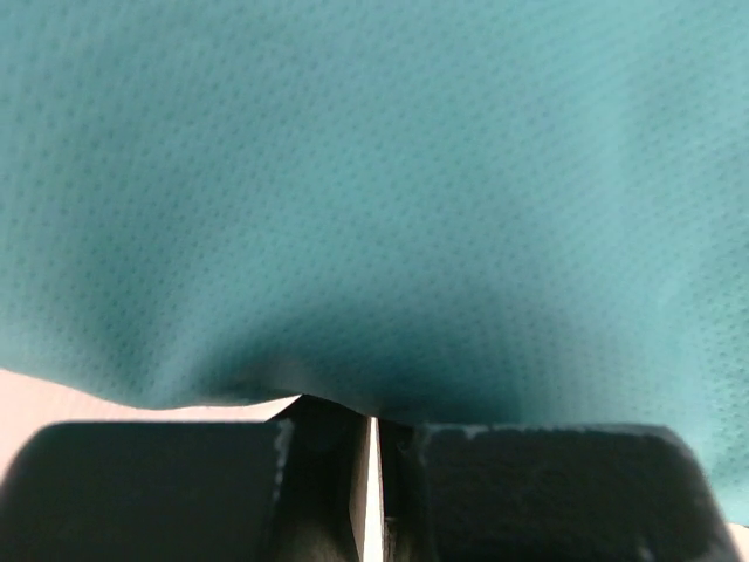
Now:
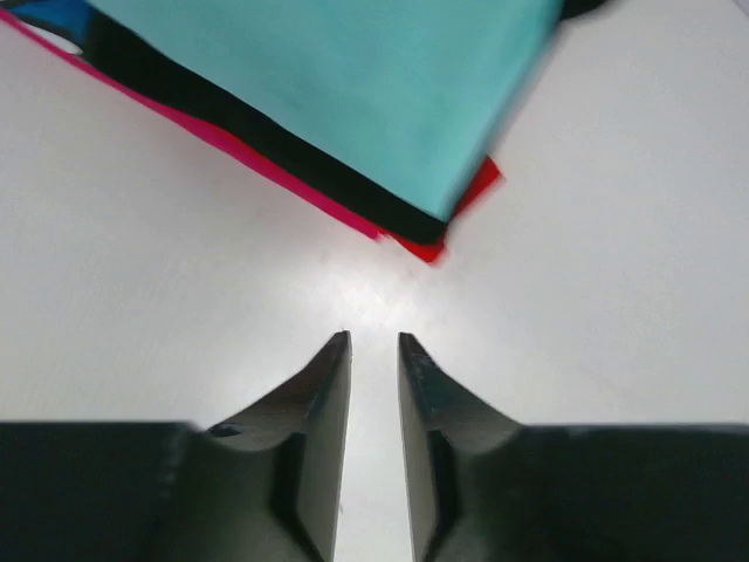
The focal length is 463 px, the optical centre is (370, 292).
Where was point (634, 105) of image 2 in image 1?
out of view
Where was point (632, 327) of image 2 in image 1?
out of view
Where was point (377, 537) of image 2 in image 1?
out of view
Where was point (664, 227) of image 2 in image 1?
out of view
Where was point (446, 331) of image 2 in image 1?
hidden
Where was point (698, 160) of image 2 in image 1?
out of view
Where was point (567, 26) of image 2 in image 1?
out of view
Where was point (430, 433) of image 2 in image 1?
on the gripper
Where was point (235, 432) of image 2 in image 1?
on the gripper
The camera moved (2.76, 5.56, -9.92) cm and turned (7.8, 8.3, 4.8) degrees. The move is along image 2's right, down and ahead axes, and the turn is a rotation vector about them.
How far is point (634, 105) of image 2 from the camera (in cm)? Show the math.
Match in image 1: out of view, so can't triangulate
Depth by eye ≈ 28.4 cm
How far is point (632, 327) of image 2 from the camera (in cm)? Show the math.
Match in image 1: out of view, so can't triangulate
Depth by eye ≈ 33.3 cm
